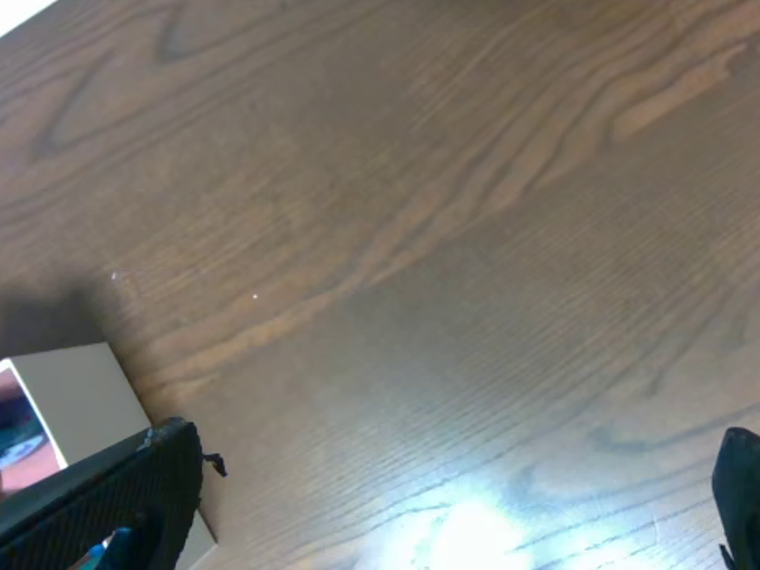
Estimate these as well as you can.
What is the depth gap between the gripper fingertips and the box at [71, 381], along the approach direction only? I need it in m. 0.241 m
Is the box at [71, 381] sitting left or right of the fingertips? Left
